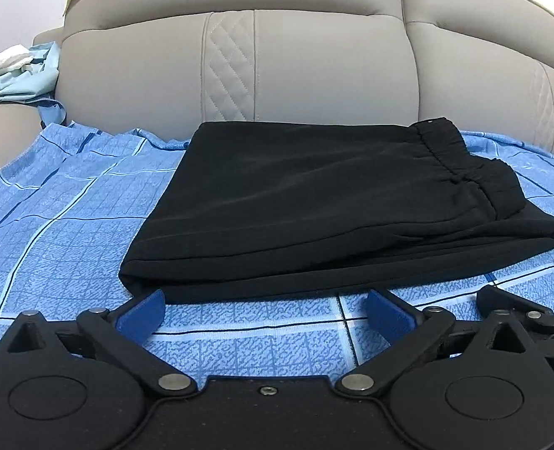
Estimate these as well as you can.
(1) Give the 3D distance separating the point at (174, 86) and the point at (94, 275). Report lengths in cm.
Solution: 37
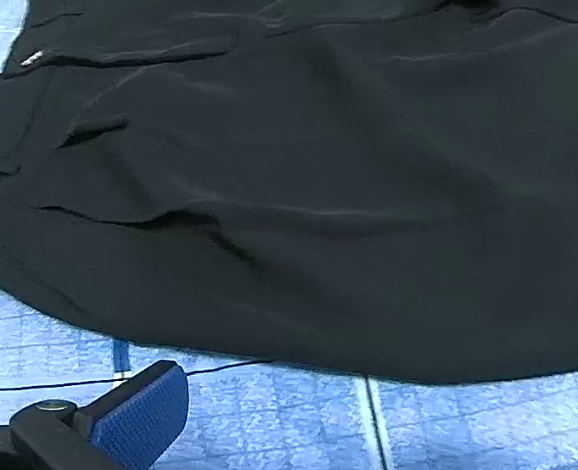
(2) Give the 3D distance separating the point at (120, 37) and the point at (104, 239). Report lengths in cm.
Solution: 17
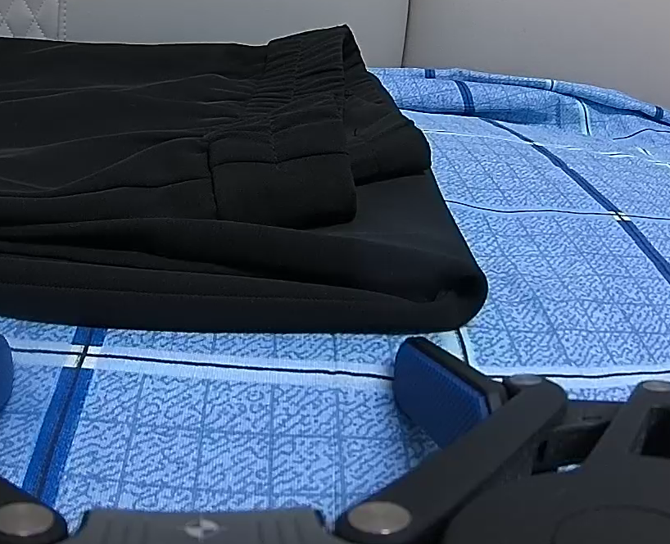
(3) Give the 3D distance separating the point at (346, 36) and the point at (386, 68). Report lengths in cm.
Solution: 19
